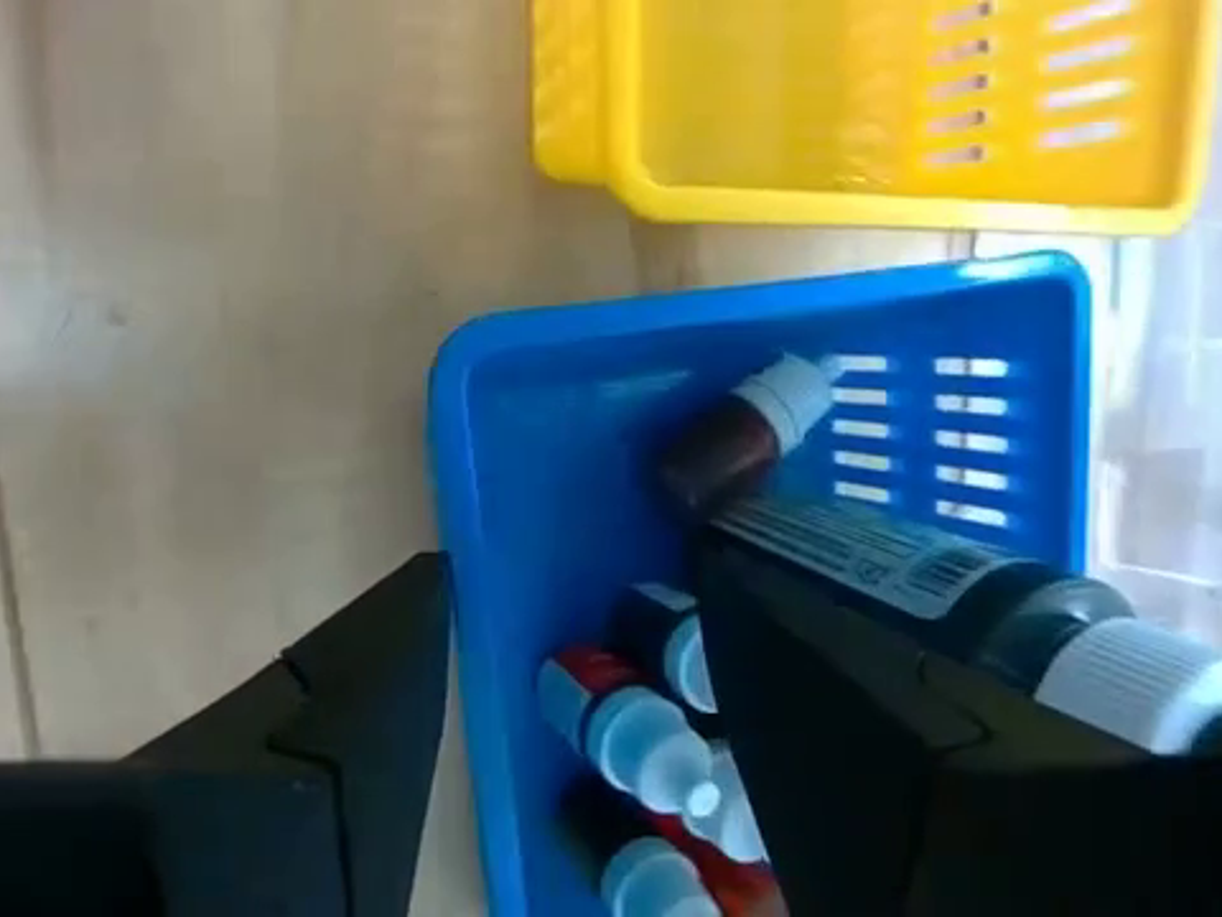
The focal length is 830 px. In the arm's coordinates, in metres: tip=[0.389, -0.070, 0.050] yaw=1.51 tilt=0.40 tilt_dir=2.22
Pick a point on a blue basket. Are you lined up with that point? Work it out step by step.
Blue basket: pixel (546, 436)
Going straight down, the gripper lands at: (478, 522)
Error right in the picture ≈ 0.013 m
Error up in the picture ≈ 0.016 m
Picture right, in the arm's axes = (cos(yaw), sin(yaw)) = (cos(1.51), sin(1.51)) = (0.061, 0.998)
Picture up, in the arm's axes = (-sin(yaw), cos(yaw)) = (-0.998, 0.061)
Move = error right * picture right + error up * picture up = 0.013 * (0.061, 0.998) + 0.016 * (-0.998, 0.061) = (-0.015, 0.014) m
New position = tip + move = (0.389, -0.070) + (-0.015, 0.014) = (0.374, -0.056) m
Length of the move = sqrt((-0.015)^2 + 0.014^2) = 0.021 m
Lined up (within 0.02 m)? 0.021 >= 0.02, so no
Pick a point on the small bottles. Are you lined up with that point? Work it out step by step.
Small bottles: pixel (899, 574)
Going straight down, the gripper lands at: (478, 522)
Error right in the picture ≈ 0.053 m
Error up in the picture ≈ -0.002 m
Picture right, in the arm's axes = (cos(yaw), sin(yaw)) = (cos(1.51), sin(1.51)) = (0.061, 0.998)
Picture up, in the arm's axes = (-sin(yaw), cos(yaw)) = (-0.998, 0.061)
Move = error right * picture right + error up * picture up = 0.053 * (0.061, 0.998) + (-0.002) * (-0.998, 0.061) = (0.005, 0.053) m
New position = tip + move = (0.389, -0.070) + (0.005, 0.053) = (0.394, -0.017) m
Length of the move = sqrt(0.005^2 + 0.053^2) = 0.053 m
Lined up (within 0.02 m)? 0.053 >= 0.02, so no
